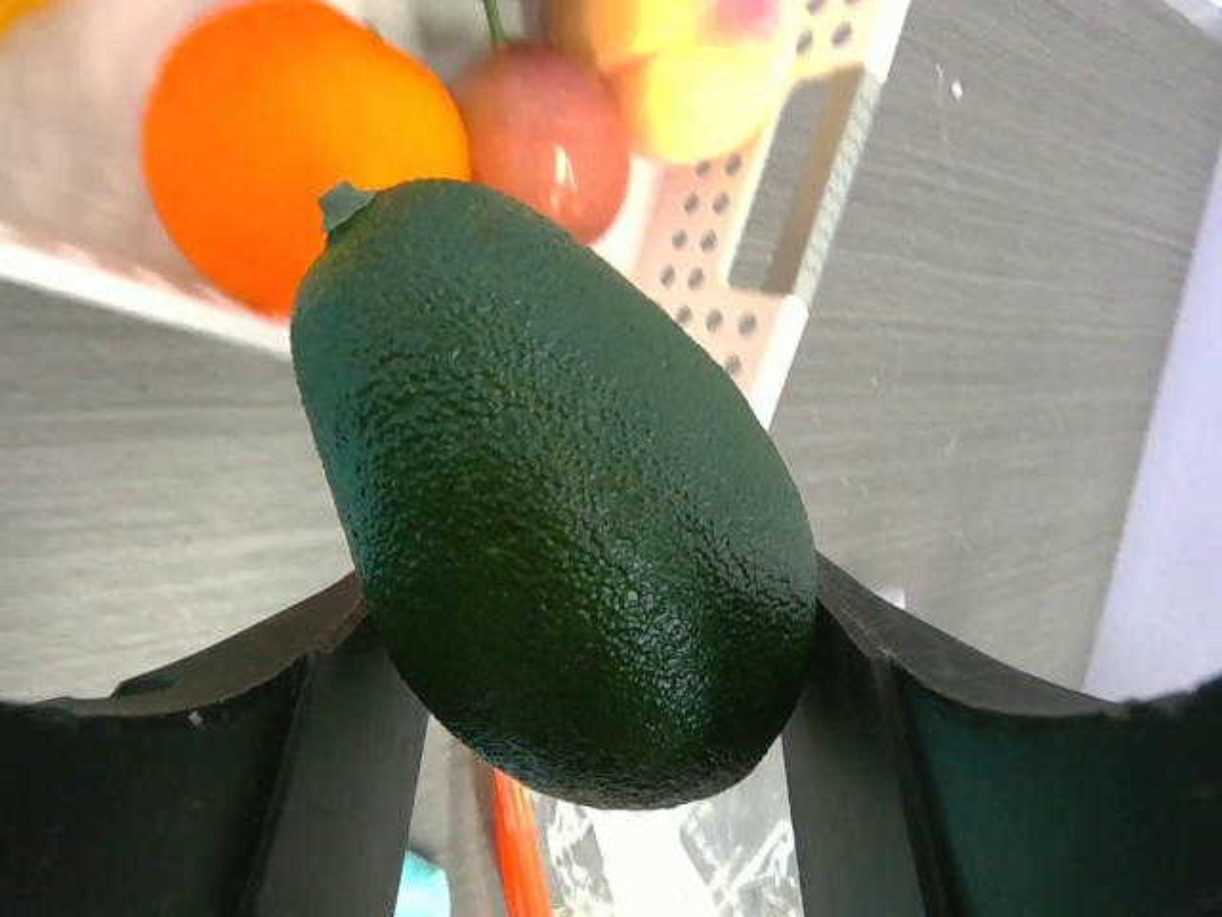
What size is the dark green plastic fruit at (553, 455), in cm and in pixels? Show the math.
True size: about 8.4 cm
Endpoints: (467, 183), (664, 806)
Size in the image = sqrt((664 - 467)^2 + (806 - 183)^2) = 653 px
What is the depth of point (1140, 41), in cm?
50.5
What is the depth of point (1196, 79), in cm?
56.5
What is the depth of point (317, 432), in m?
0.091
